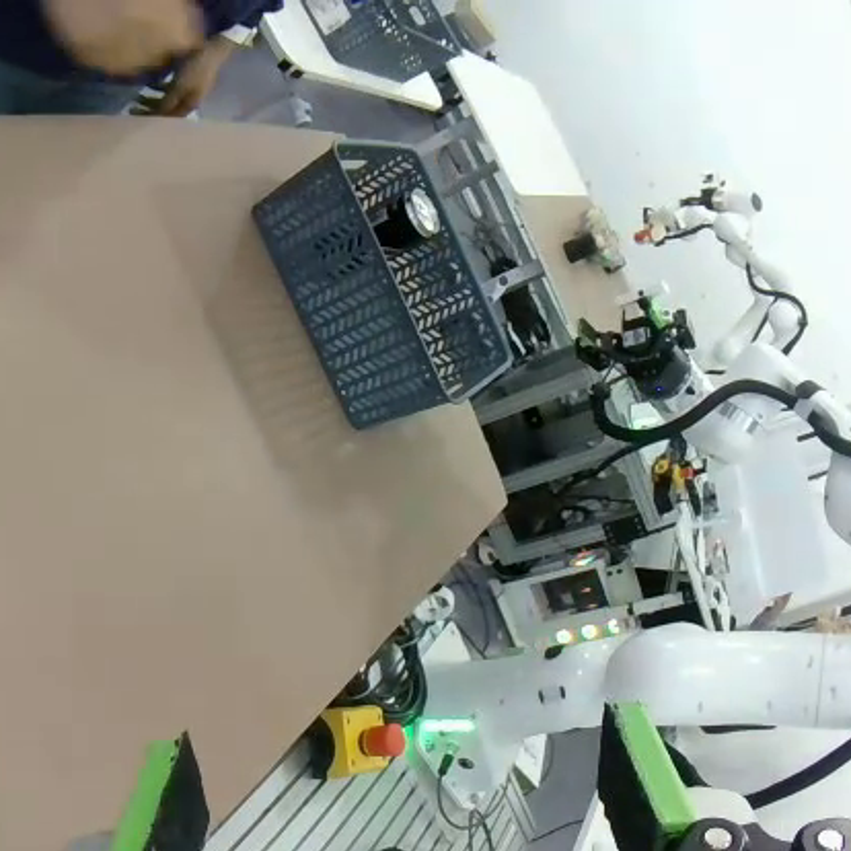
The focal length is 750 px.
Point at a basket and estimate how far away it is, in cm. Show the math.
Pixel: (405, 334)
Edges: (321, 156), (440, 404)
Span in the image = sqrt((440 - 321)**2 + (404 - 156)**2) = 275 px
Real span ~ 28.0 cm
Distance from the camera = focal length * real span / span in the image = 750 * 28.0 / 275 = 76.4 cm
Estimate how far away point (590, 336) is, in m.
0.869
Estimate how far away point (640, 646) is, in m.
0.790
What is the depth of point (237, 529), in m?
0.633
